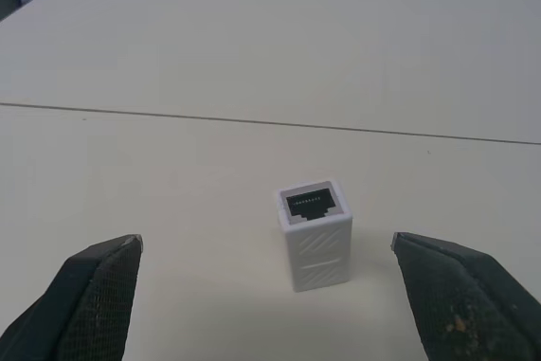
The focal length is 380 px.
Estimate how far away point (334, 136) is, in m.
0.205
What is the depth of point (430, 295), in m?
0.082
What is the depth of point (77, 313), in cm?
6.3
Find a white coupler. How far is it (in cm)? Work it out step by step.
Location: (315, 235)
Edges: (285, 241), (351, 228)
Size in pixels = √((351 - 285)² + (241 - 228)²) = 67 px
Real size ≈ 2.2 cm
Distance from the camera = focal length · real size / size in pixels = 380 · 2.2 / 67 = 12.5 cm
